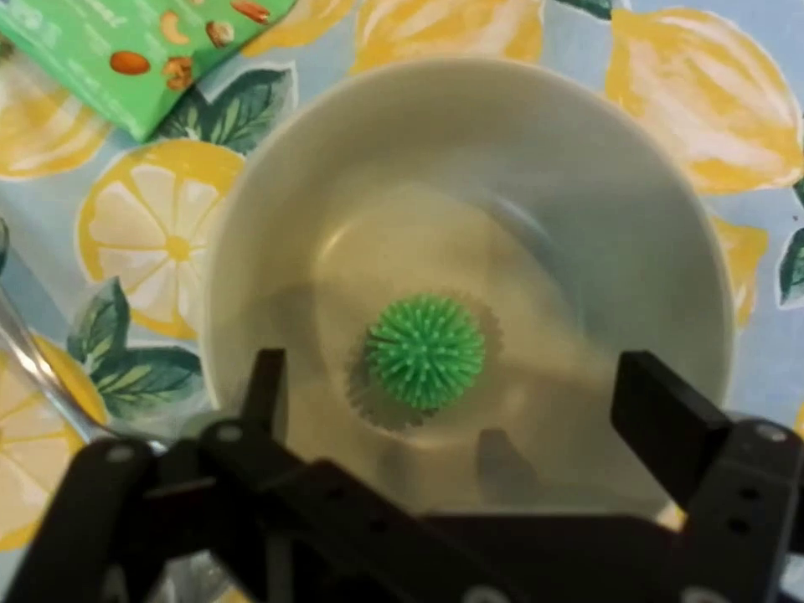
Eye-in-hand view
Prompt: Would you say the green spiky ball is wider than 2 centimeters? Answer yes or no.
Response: yes

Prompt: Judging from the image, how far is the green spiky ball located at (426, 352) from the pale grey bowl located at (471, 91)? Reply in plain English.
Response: 8.1 centimeters

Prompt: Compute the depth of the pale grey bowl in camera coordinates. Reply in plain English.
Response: Depth: 18.4 centimeters.

